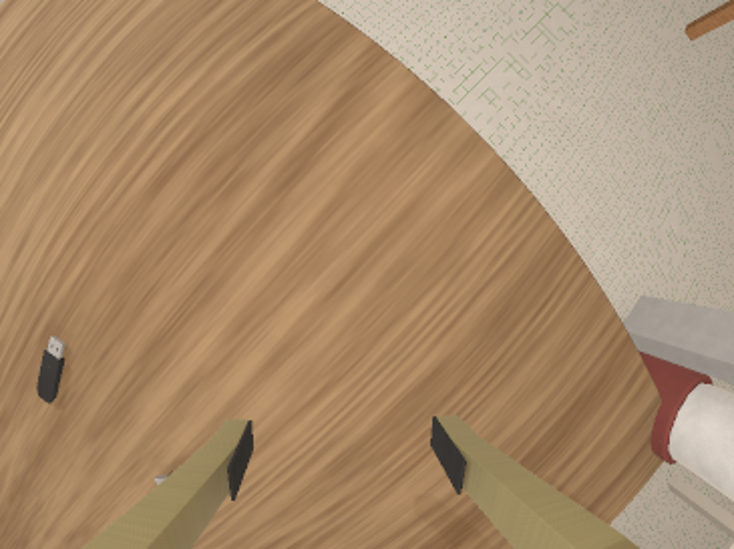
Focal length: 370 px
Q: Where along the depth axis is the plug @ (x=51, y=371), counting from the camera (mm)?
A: It's roughly 182 mm from the lens.
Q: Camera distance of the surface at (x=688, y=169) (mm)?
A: Depth: 1125 mm.
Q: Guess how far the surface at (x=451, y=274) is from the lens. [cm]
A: That's 22 cm.
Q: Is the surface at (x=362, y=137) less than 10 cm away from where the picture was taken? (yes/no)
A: No
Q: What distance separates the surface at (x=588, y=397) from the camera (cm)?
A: The camera is 24 cm from the surface at (x=588, y=397).
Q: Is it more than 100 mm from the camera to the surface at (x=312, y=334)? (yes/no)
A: Yes
